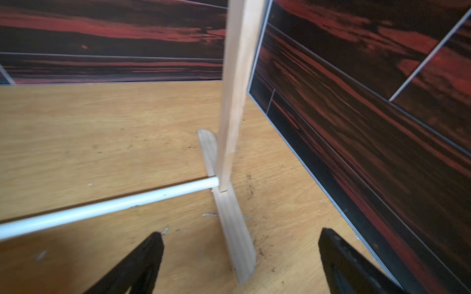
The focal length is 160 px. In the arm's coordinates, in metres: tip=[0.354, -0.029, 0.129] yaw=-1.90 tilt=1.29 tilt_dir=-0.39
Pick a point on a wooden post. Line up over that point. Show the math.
Wooden post: at (246, 11)
Spot straight below the gripper: (218, 281)
Gap right in the image ≈ -0.013 m, ignoring height (the point only appears right of the landing spot because of the viewpoint)
Gap up in the image ≈ 0.091 m
Image right, in the arm's axes = (cos(yaw), sin(yaw)) = (cos(-1.90), sin(-1.90)) = (-0.323, -0.946)
Image up, in the arm's axes = (-sin(yaw), cos(yaw)) = (0.946, -0.323)
Move = gap right × image right + gap up × image up = -0.013 × (-0.323, -0.946) + 0.091 × (0.946, -0.323) = (0.090, -0.017) m
Target = tip + move = (0.354, -0.029) + (0.090, -0.017) = (0.444, -0.046) m
Length of the move = √(0.090² + (-0.017)²) = 0.092 m
Lined up already (within 0.02 m)? 0.092 ≥ 0.02, so no
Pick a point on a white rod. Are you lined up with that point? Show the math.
White rod: at (87, 211)
Spot straight below the gripper: (218, 281)
Gap right in the image ≈ -0.147 m
Gap up in the image ≈ 0.048 m
Image right, in the arm's axes = (cos(yaw), sin(yaw)) = (cos(-1.90), sin(-1.90)) = (-0.323, -0.946)
Image up, in the arm's axes = (-sin(yaw), cos(yaw)) = (0.946, -0.323)
Move = gap right × image right + gap up × image up = -0.147 × (-0.323, -0.946) + 0.048 × (0.946, -0.323) = (0.093, 0.124) m
Target = tip + move = (0.354, -0.029) + (0.093, 0.124) = (0.447, 0.095) m
Length of the move = √(0.093² + 0.124²) = 0.155 m
Lined up (within 0.02 m)? 0.155 ≥ 0.02, so no
